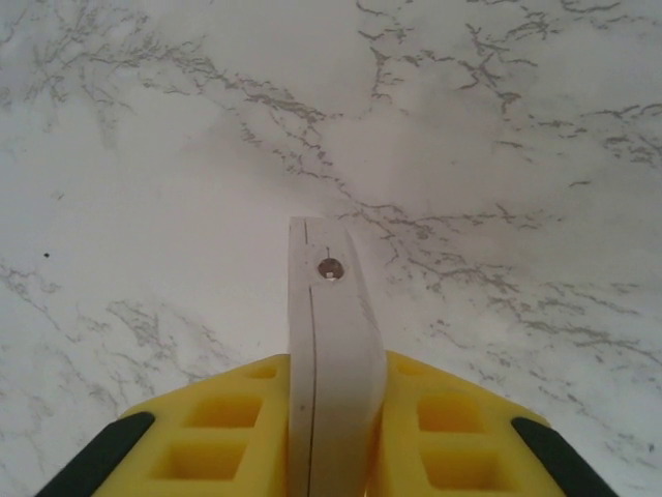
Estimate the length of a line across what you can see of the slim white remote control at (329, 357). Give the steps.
True size ≈ 1.5 cm
Endpoints: (291, 357), (385, 357)
Size in pixels = 385 − 291 = 94 px
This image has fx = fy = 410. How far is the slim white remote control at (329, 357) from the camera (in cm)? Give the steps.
Distance = focal length × true size ÷ size in pixels = 410 × 1.5 ÷ 94 = 6.5 cm
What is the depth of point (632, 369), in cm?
10.6
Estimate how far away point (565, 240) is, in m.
0.111
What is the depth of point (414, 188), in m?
0.128
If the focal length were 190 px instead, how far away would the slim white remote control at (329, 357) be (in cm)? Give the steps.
Distance = focal length × true size ÷ size in pixels = 190 × 1.5 ÷ 94 = 3.0 cm
